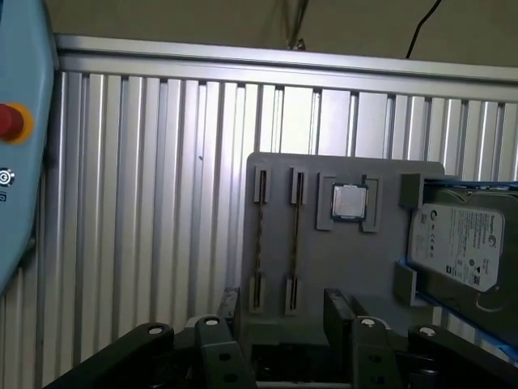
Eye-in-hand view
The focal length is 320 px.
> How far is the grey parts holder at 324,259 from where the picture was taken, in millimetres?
Somewhere near 333 millimetres.
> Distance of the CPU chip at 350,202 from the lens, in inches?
It's 12.6 inches away.
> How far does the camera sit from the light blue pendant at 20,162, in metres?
It's 0.287 metres away.
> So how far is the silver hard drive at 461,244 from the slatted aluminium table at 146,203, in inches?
I get 11.4 inches.
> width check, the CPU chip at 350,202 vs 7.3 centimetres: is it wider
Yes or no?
No.
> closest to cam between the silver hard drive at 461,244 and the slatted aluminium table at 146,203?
That's the silver hard drive.
